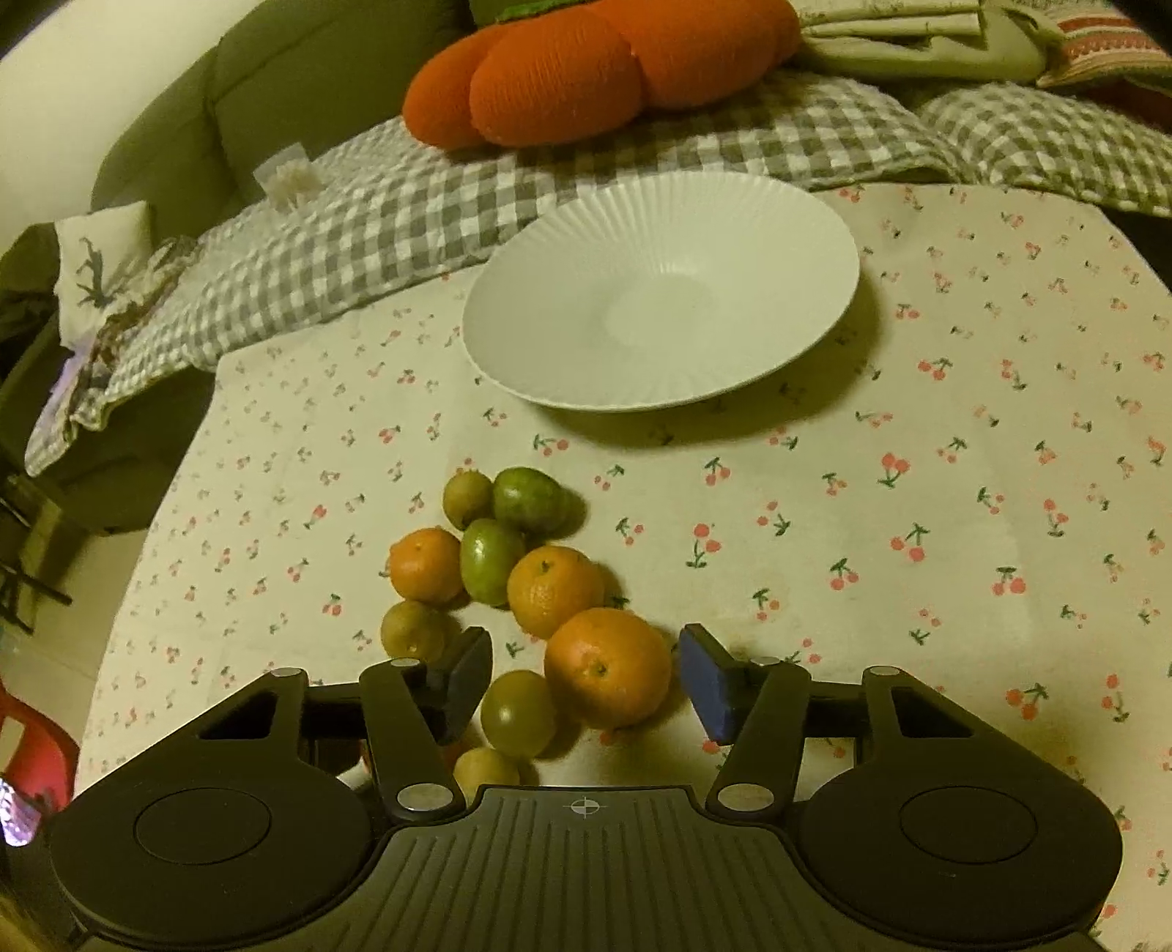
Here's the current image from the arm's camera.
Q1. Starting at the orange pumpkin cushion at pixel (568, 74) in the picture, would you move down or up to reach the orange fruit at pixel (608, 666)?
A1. down

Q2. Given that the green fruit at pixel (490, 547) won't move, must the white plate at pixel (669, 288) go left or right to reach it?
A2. left

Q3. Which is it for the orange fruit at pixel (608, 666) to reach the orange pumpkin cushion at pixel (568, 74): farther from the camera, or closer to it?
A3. farther

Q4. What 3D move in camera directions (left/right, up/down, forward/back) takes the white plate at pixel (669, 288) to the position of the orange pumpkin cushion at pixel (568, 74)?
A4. left: 0.060 m, then up: 0.164 m, then back: 0.015 m

